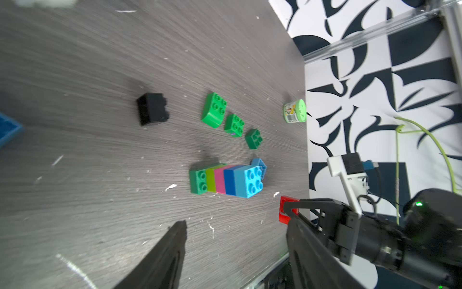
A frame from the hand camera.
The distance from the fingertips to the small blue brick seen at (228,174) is 12 cm.
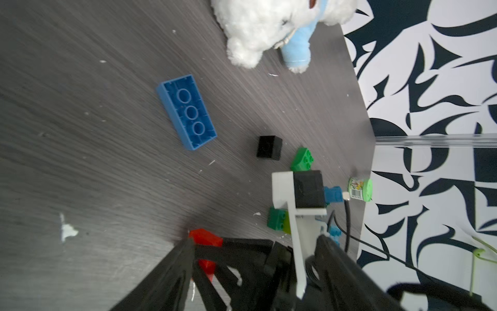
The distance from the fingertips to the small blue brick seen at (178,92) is 14 cm.
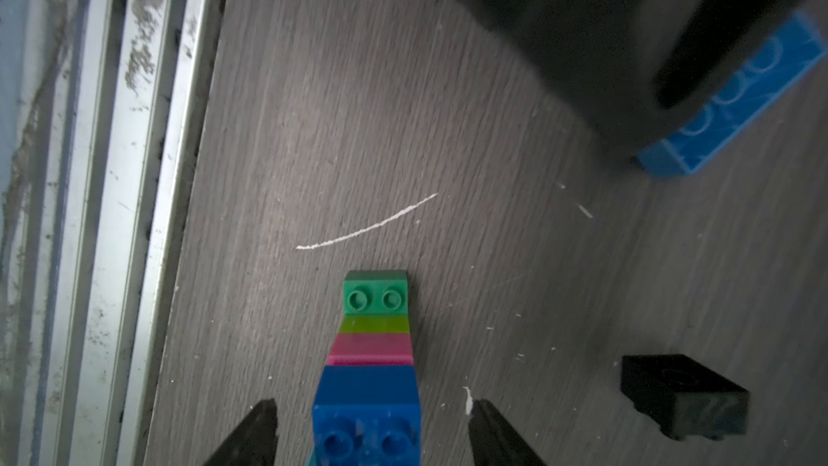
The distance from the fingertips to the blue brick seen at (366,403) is 1 cm.
